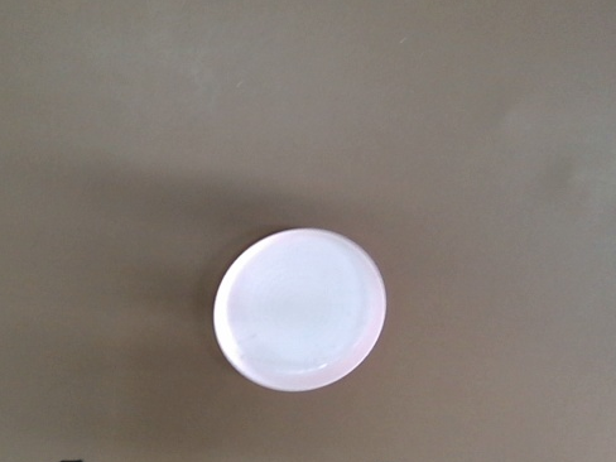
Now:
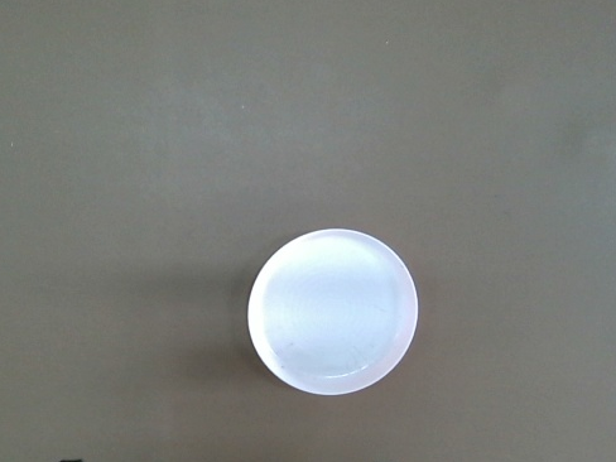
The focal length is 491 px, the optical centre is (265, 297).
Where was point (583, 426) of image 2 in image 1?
[513, 438]
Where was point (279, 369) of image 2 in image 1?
[238, 360]
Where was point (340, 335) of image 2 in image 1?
[304, 333]
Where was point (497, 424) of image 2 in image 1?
[437, 430]
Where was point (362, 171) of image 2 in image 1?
[352, 172]
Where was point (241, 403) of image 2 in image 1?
[196, 387]
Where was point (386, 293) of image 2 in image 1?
[356, 298]
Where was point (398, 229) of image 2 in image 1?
[377, 236]
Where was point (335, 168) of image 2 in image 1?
[324, 165]
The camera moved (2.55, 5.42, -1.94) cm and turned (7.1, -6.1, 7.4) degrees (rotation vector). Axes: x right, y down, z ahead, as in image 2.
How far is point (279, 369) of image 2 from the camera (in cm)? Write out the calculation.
Match in image 1: (238, 360)
Lens distortion: small
With the camera's turn undone = (238, 360) rotated by (-7.1, 6.1, -7.4) degrees = (303, 423)
Shift in y = 423 - 369 = 54 px
Pixels from centre = 423 - 297 = 126 px
Depth = (focal length × move down - pixels from centre × move ahead) / shift = (491 × 5.42 - 126 × (-1.94)) / 54 = (2661.22 - (-244.44)) / 54 = 2905.66 / 54 = 53.8 cm
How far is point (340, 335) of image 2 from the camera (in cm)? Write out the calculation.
Match in image 1: (304, 333)
Lens distortion: small
With the camera's turn undone = (304, 333) rotated by (-7.1, 6.1, -7.4) degrees = (367, 387)
Shift in y = 387 - 335 = 52 px
Pixels from centre = 387 - 297 = 90 px
Depth = (focal length × move down - pixels from centre × move ahead) / shift = (491 × 5.42 - 90 × (-1.94)) / 52 = (2661.22 - (-174.6)) / 52 = 2835.82 / 52 = 54.5 cm
